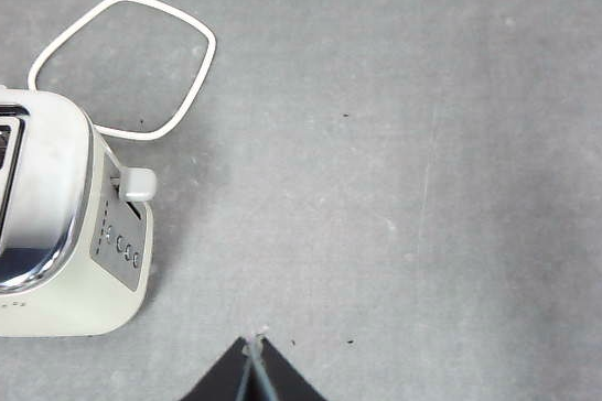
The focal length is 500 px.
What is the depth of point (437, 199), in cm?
50.4
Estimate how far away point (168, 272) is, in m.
0.493
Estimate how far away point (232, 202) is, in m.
0.515
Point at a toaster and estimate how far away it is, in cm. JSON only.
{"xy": [27, 223], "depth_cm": 32.0}
